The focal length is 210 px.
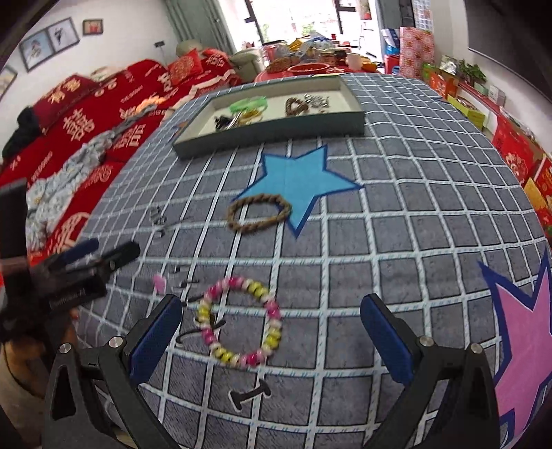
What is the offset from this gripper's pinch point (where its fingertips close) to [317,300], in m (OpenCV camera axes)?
(0.033, 0.010, 0.016)

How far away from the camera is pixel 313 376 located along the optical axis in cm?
11.6

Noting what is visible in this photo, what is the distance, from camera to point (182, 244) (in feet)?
0.684

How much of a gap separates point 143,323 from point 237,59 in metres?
2.732

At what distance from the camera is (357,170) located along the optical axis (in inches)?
8.22

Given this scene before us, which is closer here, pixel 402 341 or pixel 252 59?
pixel 402 341

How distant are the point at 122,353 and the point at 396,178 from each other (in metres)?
0.255

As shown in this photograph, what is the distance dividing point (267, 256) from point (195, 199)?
12.7 cm

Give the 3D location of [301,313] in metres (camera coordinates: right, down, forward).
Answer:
(0.022, 0.055, 0.143)

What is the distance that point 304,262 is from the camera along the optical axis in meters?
0.166

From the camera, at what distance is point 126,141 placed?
888 millimetres

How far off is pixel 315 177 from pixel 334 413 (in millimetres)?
215

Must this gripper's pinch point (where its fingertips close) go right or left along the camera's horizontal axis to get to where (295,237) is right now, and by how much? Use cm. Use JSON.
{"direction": "right", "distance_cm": 2.0}

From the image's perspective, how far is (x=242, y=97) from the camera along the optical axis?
1.306ft

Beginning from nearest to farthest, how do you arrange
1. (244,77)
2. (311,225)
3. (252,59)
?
1. (311,225)
2. (252,59)
3. (244,77)

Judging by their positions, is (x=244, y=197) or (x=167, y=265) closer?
(x=167, y=265)

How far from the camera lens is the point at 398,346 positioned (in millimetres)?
65

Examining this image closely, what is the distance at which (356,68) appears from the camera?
0.789 metres

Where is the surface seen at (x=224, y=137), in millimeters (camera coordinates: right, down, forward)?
(-65, -139, 275)

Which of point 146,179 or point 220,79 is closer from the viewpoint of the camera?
point 146,179

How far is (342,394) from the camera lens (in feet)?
0.340

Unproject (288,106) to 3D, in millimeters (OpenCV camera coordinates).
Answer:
(31, -212, 302)

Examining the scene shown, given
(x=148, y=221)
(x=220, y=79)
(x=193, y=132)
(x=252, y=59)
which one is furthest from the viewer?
(x=252, y=59)

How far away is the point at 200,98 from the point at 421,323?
74.5cm

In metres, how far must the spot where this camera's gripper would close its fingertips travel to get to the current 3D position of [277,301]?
0.027

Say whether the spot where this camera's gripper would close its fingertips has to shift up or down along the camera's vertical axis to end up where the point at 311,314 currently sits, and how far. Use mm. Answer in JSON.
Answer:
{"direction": "down", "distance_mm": 19}

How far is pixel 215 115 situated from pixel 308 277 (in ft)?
1.352
